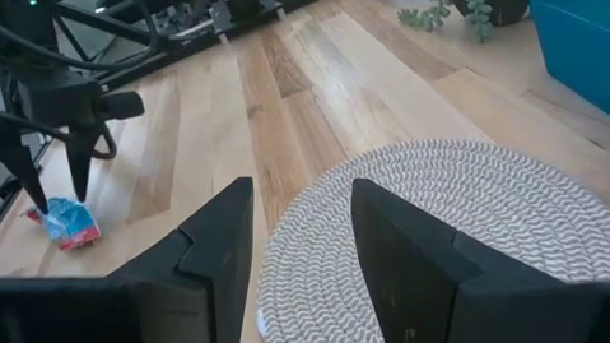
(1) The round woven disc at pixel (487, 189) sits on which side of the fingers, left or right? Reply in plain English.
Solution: Right!
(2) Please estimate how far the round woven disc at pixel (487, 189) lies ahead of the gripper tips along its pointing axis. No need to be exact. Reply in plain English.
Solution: 124 mm along the approach axis.
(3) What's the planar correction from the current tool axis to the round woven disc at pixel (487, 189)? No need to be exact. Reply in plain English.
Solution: The gripper should go 124 mm right and 70 mm down.
